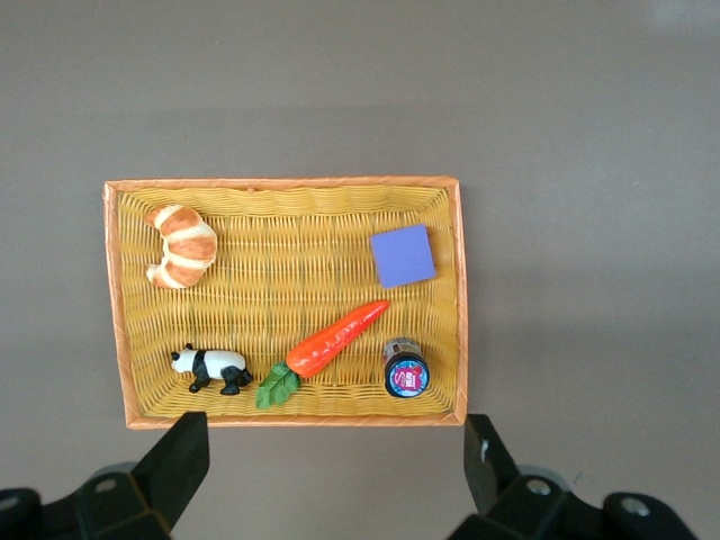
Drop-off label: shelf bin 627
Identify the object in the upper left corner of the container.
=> It is a croissant, probably a toy one.
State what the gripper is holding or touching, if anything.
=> Nothing
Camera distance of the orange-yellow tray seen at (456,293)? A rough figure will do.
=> 49 centimeters
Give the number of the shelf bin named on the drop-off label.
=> Bin 627
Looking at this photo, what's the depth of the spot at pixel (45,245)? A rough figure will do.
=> 54 centimeters
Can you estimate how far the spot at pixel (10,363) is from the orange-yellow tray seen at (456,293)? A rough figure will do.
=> 57 centimeters
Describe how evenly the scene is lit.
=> The lighting is soft and fairly even, with only faint shadows.
